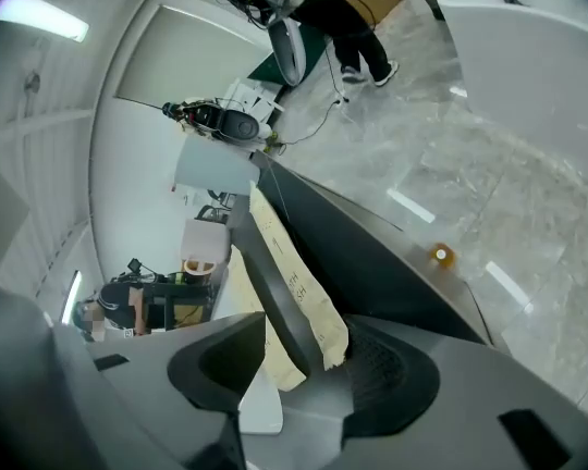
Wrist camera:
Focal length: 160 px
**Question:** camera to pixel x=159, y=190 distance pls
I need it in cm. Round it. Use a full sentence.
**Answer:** From the lens, pixel x=159, y=190 is about 241 cm away.

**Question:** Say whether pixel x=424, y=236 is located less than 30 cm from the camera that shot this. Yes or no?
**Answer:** No

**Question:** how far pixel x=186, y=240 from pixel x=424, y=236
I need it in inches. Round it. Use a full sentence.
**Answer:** Pixel x=186, y=240 and pixel x=424, y=236 sit about 35 in from each other.

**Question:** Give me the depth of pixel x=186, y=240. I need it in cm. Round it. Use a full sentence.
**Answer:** From where the picture was taken, pixel x=186, y=240 is about 28 cm away.

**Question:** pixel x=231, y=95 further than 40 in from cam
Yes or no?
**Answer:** Yes

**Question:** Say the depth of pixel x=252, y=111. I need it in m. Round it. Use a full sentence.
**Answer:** Pixel x=252, y=111 sits 1.91 m from the camera.

